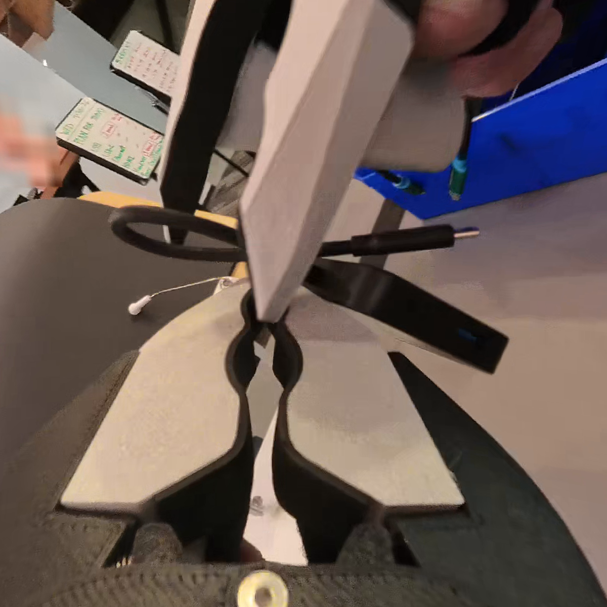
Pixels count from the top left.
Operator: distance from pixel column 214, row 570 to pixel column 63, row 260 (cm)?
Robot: 41.5 centimeters
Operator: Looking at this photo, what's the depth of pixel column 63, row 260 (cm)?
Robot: 38.7 centimeters
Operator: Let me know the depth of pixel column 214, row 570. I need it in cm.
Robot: 5.0 centimeters
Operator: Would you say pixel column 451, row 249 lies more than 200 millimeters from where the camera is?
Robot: yes
